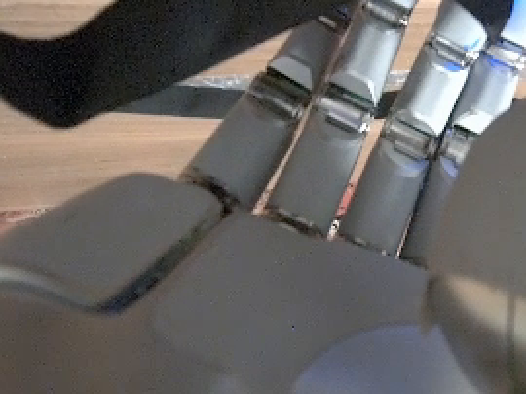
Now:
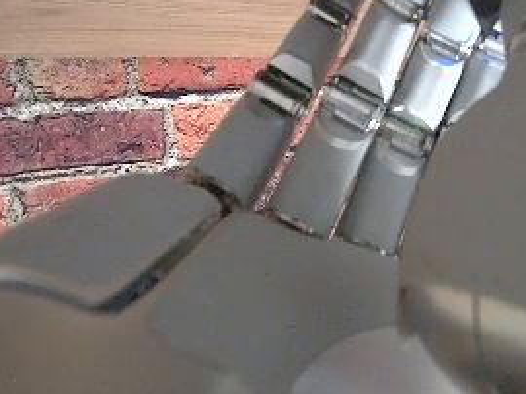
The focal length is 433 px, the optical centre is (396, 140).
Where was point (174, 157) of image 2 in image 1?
hidden
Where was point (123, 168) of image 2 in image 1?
hidden
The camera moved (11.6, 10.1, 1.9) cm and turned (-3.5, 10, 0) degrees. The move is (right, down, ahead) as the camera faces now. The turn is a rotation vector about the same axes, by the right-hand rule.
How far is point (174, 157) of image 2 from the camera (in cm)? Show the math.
In image 1: hidden, so can't triangulate
Depth by eye ~ 47.6 cm
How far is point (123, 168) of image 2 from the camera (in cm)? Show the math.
In image 1: hidden, so can't triangulate
Depth by eye ~ 45.7 cm
